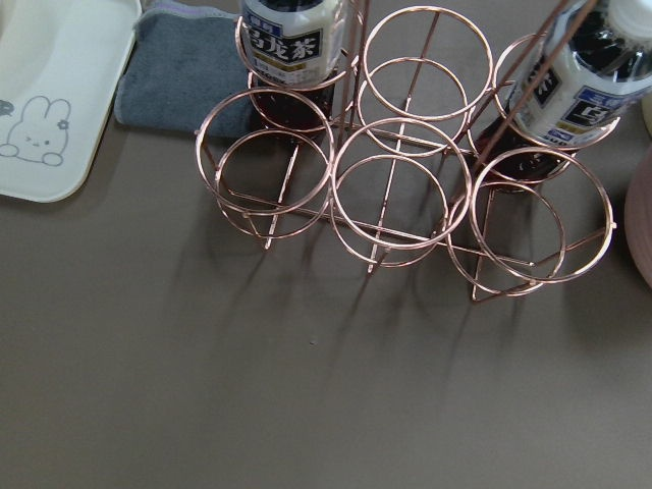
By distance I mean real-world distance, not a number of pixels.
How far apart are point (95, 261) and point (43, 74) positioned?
7.28 inches

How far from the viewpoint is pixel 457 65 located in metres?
0.44

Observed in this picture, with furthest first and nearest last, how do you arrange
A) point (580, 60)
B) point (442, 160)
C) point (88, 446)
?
1. point (442, 160)
2. point (88, 446)
3. point (580, 60)

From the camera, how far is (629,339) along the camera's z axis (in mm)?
384

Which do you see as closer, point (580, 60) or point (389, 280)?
point (580, 60)

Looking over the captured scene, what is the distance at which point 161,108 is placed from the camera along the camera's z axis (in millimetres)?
409

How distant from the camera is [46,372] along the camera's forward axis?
36.9 cm

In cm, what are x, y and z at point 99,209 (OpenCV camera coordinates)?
(-19.4, -2.9, 40.1)

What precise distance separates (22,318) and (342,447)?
0.901ft

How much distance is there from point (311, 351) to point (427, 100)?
24.9 cm

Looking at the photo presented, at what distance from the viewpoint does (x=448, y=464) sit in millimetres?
359

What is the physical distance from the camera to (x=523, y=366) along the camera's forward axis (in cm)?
37.7

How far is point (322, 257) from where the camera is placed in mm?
395

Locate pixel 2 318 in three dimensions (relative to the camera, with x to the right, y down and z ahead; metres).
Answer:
(-0.261, 0.061, 0.378)

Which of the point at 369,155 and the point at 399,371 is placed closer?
the point at 399,371

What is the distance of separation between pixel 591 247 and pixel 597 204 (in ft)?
0.13

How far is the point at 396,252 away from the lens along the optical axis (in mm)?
398

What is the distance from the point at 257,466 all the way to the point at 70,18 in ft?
1.42

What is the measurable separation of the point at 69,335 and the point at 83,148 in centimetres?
16.1

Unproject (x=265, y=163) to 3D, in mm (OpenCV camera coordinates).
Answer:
(-54, -70, 414)

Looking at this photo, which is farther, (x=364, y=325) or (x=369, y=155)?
(x=369, y=155)

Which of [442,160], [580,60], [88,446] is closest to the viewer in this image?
[580,60]

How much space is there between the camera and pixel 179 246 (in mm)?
395
